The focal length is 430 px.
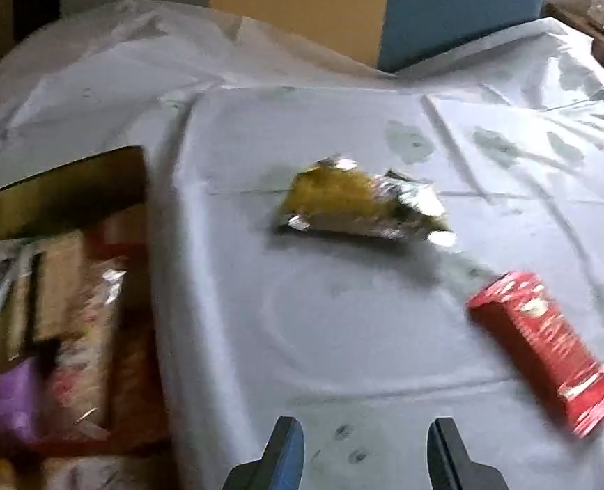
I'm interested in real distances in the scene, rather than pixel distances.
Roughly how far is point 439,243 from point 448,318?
0.051 metres

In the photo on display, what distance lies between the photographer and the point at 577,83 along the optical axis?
67.3 centimetres

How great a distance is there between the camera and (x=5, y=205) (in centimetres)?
26.0

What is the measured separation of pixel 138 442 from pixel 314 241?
0.552 feet

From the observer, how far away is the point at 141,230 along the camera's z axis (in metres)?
0.260

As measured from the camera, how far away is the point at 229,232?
288 mm

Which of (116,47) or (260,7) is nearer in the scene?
(116,47)

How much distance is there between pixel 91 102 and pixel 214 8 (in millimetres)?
517

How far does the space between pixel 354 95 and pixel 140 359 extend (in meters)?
0.346

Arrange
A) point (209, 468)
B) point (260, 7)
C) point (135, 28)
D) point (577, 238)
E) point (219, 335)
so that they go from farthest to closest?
point (260, 7), point (135, 28), point (577, 238), point (219, 335), point (209, 468)

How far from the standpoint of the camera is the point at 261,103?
41.2cm

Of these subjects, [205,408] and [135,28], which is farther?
[135,28]

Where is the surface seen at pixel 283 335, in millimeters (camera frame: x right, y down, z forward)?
(-11, 50, 234)

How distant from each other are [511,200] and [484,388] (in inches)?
7.37

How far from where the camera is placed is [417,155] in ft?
1.202

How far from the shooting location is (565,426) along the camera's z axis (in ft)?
0.640

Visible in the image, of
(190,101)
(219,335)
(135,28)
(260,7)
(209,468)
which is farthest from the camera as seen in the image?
(260,7)

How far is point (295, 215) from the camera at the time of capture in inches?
11.18

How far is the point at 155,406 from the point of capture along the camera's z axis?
17.8cm

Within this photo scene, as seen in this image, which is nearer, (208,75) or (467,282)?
(467,282)

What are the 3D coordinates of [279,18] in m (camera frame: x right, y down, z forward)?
(-0.065, -0.496, 0.843)

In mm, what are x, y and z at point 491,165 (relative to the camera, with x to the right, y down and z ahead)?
(172, -79, 366)

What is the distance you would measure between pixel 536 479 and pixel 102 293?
24.6 cm
